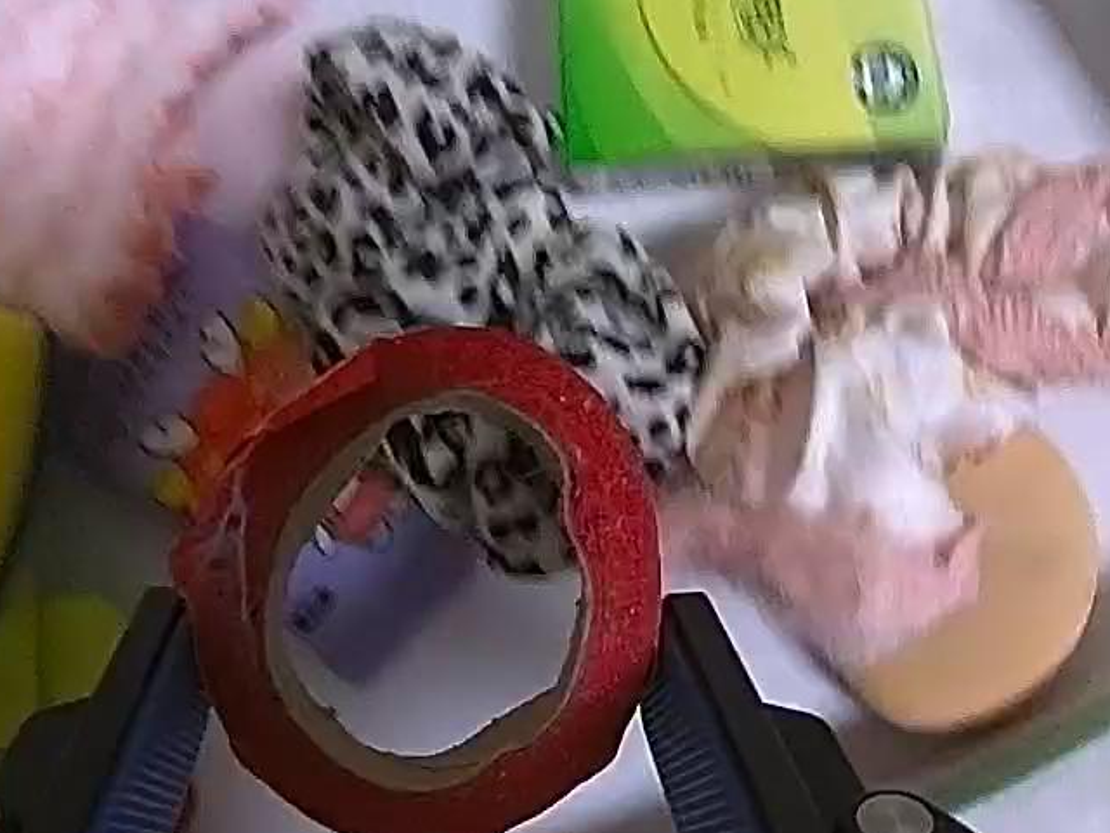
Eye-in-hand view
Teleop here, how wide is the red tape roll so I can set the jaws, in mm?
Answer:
The red tape roll: about 54mm.
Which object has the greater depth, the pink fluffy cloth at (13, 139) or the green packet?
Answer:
That's the pink fluffy cloth.
